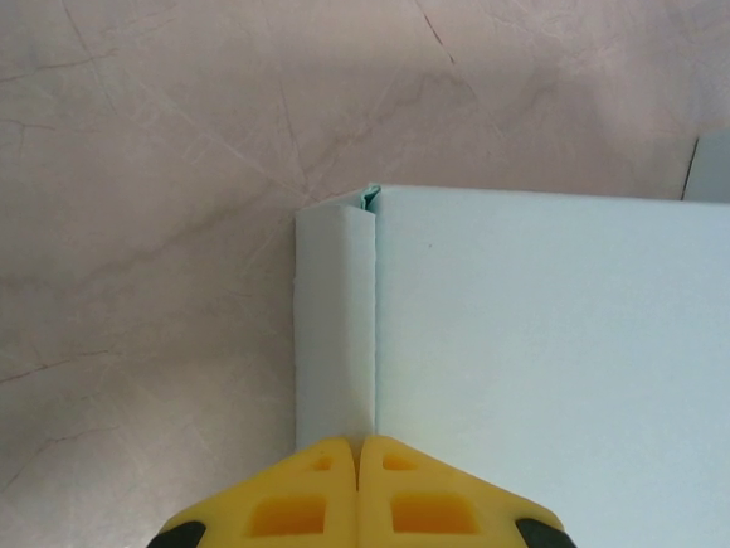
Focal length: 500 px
**Question:** What's the z-distance of the wide panel at <563, 367> from the camera?
**Answer:** 4.7 inches

**Question:** the depth at the spot at pixel <120, 270>?
**Answer:** 3.9 inches

**Question:** What's the camera's distance to the spot at pixel <282, 214>?
**Answer:** 4.8 inches

**Question:** Are the camera and the spot at pixel <488, 428> separated by more than 7.8 inches? Write 1 for yes and 0 for no.
**Answer:** 0

**Question:** What depth would a depth sensor at the camera report for the spot at pixel <684, 129>?
**Answer:** 11.1 inches

**Question:** Check whether the distance from the camera to the spot at pixel <96, 451> is below 2.4 inches. Write 1 for yes and 0 for no.
**Answer:** 0

**Question:** What is the true 3D distance from the wide panel at <563, 367> to the spot at pixel <579, 243>?
**Answer:** 1.2 inches

**Question:** Quick check: how far is the spot at pixel <282, 214> from the spot at pixel <96, 451>?
**Answer:** 2.6 inches

